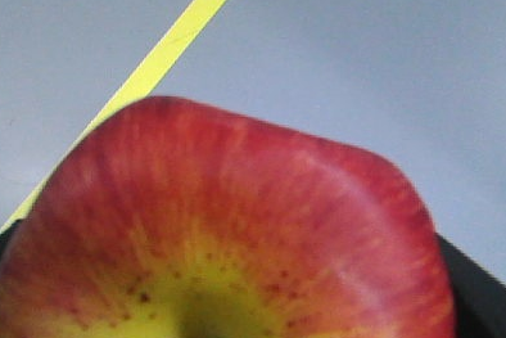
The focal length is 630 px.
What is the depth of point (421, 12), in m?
1.21
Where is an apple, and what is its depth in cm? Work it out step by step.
Position in the image: (215, 257)
Opposite edges: (0, 267), (443, 267)
Apparent size = 443 - 0 = 443 px
Actual size: about 6.0 cm
Depth = focal length * actual size / apparent size = 630 * 6.0 / 443 = 8.5 cm
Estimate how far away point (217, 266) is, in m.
0.08
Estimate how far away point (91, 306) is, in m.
0.08
